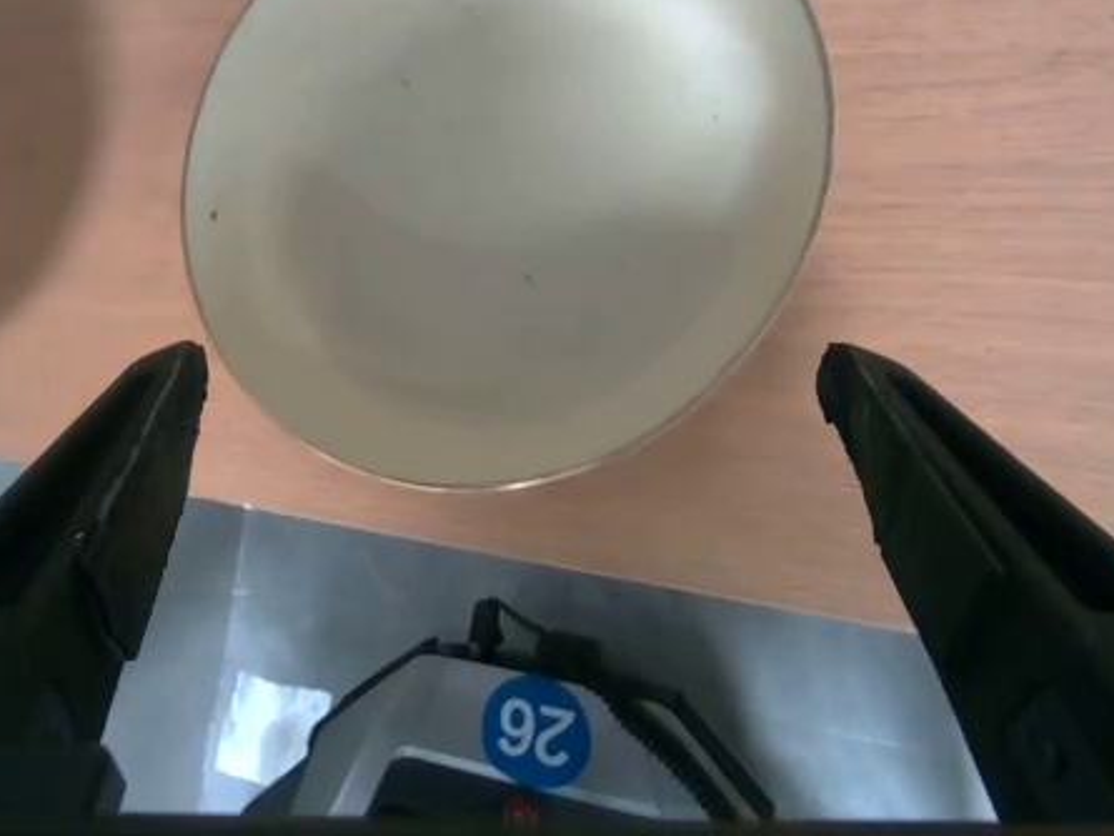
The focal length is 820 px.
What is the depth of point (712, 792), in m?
0.723
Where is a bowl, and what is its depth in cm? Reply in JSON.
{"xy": [514, 138], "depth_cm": 21.1}
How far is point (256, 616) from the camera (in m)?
1.064
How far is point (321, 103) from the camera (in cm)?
21.2
